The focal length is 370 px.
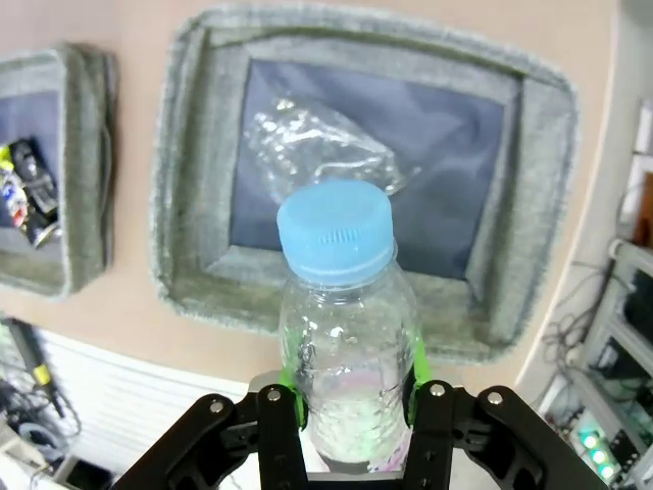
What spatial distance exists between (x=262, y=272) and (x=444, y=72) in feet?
0.731

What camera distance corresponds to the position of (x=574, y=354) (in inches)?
51.23

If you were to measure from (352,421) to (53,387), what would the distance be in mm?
791

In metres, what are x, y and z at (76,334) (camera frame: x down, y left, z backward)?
(0.098, 0.305, -0.383)

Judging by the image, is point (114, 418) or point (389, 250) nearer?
point (389, 250)

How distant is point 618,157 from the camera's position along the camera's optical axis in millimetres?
1050

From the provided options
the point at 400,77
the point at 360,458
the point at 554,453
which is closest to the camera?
the point at 554,453

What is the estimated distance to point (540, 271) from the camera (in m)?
0.239

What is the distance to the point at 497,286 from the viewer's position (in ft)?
0.918

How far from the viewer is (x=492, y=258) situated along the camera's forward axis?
295 millimetres

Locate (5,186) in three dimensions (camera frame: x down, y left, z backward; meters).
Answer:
(-0.069, 0.321, -0.273)

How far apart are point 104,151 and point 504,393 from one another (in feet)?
1.117

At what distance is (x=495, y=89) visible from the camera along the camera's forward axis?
0.831 ft

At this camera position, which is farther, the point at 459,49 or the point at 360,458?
the point at 459,49

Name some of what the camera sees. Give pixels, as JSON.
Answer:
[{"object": "clear plastic cup", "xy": [307, 143]}, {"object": "small blue-capped water bottle", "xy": [347, 338]}]

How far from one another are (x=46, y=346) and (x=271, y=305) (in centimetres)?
60.3

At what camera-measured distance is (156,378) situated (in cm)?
56.6

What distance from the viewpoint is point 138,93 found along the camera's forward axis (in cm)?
28.5
